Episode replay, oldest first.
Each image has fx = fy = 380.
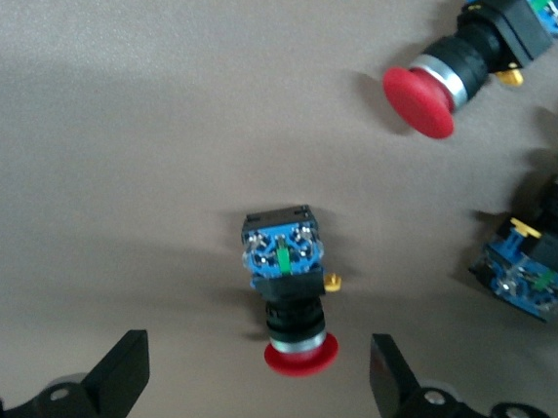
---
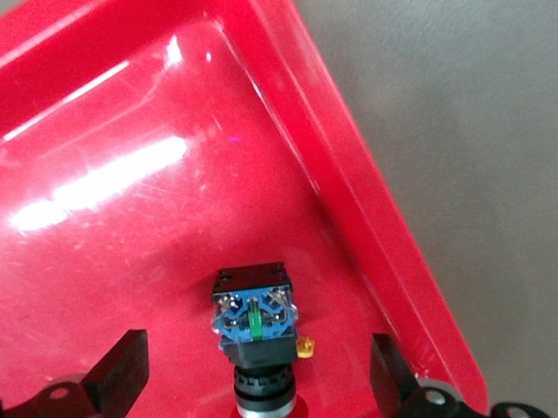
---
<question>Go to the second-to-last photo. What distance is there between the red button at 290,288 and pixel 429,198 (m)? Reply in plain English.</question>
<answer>Just about 0.086m.</answer>
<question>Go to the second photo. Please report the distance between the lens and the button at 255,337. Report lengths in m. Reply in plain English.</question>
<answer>Roughly 0.161m from the viewpoint.</answer>
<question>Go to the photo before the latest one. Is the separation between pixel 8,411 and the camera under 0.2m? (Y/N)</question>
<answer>Y</answer>
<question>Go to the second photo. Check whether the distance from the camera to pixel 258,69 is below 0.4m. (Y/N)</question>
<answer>Y</answer>
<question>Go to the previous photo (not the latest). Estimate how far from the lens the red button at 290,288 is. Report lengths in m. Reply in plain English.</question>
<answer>About 0.175m from the camera.</answer>
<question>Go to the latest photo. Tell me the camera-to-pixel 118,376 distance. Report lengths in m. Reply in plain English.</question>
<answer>Depth: 0.123m.</answer>
